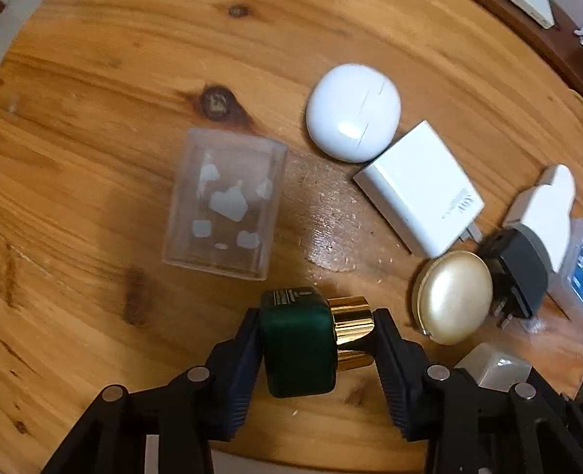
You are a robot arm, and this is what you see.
(1) Camera distance of the spot at pixel 61,201? I need it in millimetres. Answer in a sentence.
Solution: From the lens, the spot at pixel 61,201 is about 137 millimetres away.
(2) How far from the camera would you say the spot at pixel 246,190 is? I need it in millimetres. Answer in a sentence.
Solution: The spot at pixel 246,190 has a depth from the camera of 128 millimetres.
(3) Say which is nearer to the lens: the spot at pixel 362,48 or the spot at pixel 396,177. Answer in a sentence.
Solution: Looking at the spot at pixel 362,48 and the spot at pixel 396,177, what sits nearer the lens is the spot at pixel 396,177.
(4) Say the depth of the spot at pixel 226,92. I need it in millimetres. Answer in a sentence.
Solution: By my estimate, the spot at pixel 226,92 is 145 millimetres from the camera.
(5) Depth to the spot at pixel 448,269, please. I need it in millimetres. Answer in a sentence.
Solution: The z-distance from the camera to the spot at pixel 448,269 is 141 millimetres.
(6) How much distance separates the camera from the spot at pixel 444,128? I need it in millimetres. Answer in a sentence.
Solution: The spot at pixel 444,128 is at a depth of 157 millimetres.
